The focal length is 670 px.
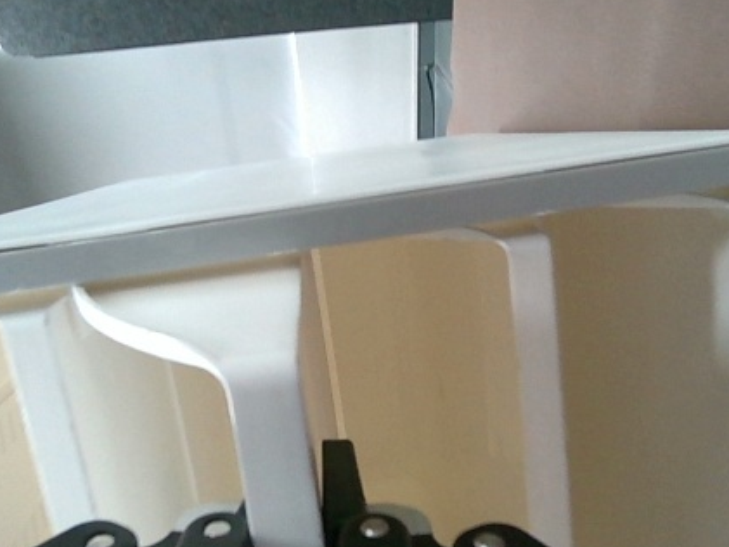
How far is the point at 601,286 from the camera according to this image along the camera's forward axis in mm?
237

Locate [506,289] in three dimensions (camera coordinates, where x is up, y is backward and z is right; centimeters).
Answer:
(-0.4, -18.6, 3.9)

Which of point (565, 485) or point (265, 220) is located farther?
point (565, 485)

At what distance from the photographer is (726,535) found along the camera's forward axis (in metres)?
0.226

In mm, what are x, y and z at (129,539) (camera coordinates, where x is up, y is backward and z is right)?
(-46, -117, -41)

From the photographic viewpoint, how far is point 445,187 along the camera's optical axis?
167mm

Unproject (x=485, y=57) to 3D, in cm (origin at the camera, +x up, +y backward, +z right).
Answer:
(16.6, -51.1, 9.3)

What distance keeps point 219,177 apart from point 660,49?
0.698ft

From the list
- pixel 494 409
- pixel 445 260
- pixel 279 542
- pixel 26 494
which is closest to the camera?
pixel 279 542

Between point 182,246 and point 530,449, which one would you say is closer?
point 182,246

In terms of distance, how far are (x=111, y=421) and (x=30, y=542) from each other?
0.121 m

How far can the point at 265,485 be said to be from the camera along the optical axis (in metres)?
0.120

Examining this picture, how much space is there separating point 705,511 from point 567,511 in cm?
7.2

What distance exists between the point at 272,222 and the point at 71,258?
0.050 meters

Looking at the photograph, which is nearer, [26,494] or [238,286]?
[238,286]

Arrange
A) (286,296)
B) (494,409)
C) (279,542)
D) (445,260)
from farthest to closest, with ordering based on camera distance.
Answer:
(445,260)
(494,409)
(286,296)
(279,542)

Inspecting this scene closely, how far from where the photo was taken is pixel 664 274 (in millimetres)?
225

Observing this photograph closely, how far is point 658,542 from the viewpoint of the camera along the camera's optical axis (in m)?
0.272

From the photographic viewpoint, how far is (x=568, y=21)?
354 mm

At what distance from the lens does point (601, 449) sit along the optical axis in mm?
298

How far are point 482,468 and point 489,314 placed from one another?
0.063m

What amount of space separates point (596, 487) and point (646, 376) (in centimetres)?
7.8

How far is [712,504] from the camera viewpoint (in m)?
0.232
